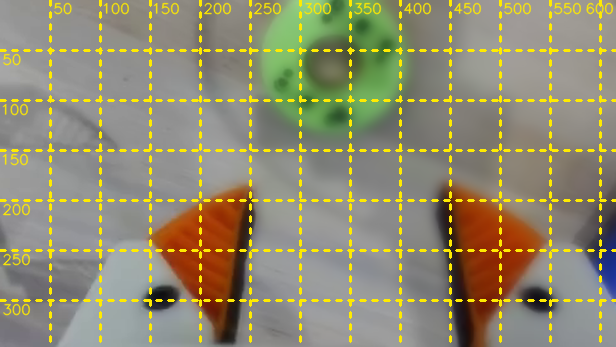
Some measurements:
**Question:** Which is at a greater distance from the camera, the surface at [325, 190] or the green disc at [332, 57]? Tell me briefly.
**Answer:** I'd go with the surface at [325, 190].

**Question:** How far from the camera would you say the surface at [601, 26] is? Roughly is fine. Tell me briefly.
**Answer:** The camera is 28cm from the surface at [601, 26].

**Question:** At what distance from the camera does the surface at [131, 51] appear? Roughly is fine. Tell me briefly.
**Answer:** The camera is 30cm from the surface at [131, 51].

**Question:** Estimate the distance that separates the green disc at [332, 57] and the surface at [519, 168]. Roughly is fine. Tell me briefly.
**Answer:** Just about 16cm.

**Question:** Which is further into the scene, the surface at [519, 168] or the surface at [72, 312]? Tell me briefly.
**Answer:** The more distant is the surface at [72, 312].

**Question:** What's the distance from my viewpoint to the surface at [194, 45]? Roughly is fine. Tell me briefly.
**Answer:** Maybe 30cm.

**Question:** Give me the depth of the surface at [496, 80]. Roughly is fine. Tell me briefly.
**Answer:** Approximately 30cm.

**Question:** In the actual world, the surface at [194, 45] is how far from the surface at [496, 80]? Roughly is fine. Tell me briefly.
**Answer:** The distance is about 20cm.

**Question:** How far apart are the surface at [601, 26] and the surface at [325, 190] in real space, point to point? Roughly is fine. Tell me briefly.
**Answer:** Roughly 21cm.

